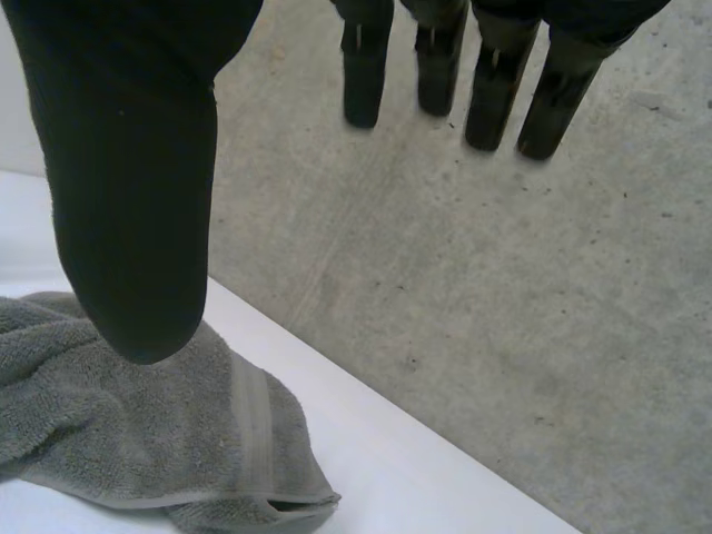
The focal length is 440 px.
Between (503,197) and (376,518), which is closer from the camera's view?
(376,518)

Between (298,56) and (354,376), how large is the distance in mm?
548

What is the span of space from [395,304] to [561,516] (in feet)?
1.290

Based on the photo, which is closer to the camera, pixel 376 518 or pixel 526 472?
pixel 376 518

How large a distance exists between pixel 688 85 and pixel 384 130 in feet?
1.365

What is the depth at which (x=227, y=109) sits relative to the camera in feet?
2.579

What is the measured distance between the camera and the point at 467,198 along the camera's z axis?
0.667 metres

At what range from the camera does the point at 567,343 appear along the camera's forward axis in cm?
63.0

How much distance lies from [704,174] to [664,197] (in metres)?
0.054

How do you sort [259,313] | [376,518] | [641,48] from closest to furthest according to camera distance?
1. [376,518]
2. [641,48]
3. [259,313]

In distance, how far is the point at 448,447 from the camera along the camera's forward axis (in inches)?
26.12

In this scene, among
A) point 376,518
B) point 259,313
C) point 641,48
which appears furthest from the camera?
point 259,313

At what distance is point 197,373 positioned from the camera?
353mm

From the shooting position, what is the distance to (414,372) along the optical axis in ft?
2.286

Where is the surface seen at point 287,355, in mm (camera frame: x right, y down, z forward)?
(-100, 142, 678)

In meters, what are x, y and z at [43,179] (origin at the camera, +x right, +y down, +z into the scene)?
(-0.585, -0.159, 0.824)

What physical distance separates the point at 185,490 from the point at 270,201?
51.9cm

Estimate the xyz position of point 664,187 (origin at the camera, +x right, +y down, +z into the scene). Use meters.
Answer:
(0.425, -0.103, 0.590)

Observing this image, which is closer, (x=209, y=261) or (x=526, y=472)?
(x=526, y=472)

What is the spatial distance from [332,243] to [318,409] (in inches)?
10.78

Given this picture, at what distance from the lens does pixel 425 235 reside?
0.688m

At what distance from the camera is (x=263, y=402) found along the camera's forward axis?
0.368 m

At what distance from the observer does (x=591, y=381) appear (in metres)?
0.623
